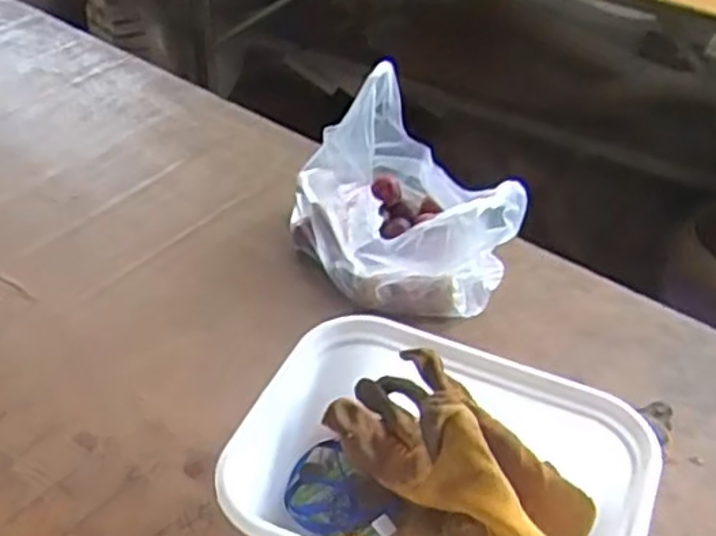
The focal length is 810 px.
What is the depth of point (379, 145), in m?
0.802
